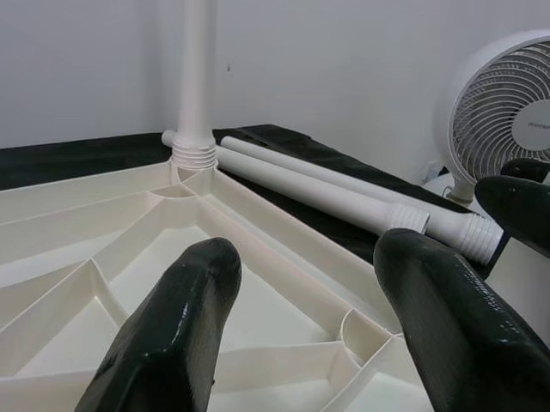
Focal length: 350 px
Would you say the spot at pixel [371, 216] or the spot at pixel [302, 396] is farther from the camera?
My answer is the spot at pixel [371, 216].
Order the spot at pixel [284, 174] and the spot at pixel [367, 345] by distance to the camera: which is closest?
The spot at pixel [367, 345] is closer.
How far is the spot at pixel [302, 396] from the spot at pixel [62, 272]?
approx 18.4 centimeters
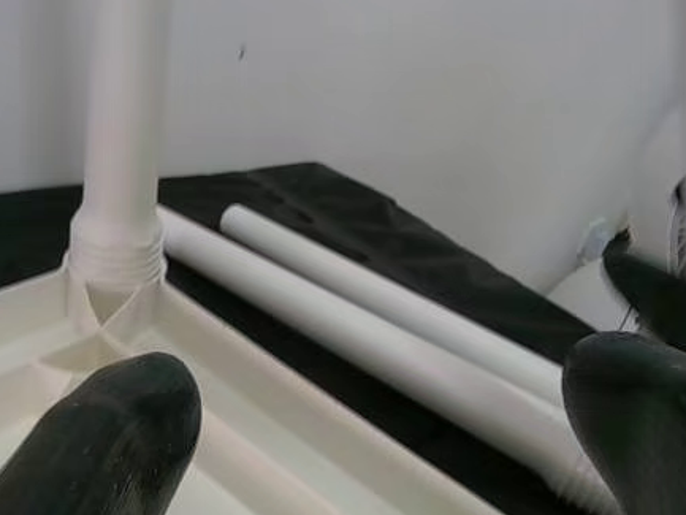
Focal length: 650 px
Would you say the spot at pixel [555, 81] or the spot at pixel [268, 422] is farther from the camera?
My answer is the spot at pixel [555, 81].
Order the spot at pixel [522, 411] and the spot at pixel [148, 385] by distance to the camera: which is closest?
The spot at pixel [148, 385] is closer.
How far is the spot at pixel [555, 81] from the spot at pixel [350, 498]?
approx 71.7 centimeters
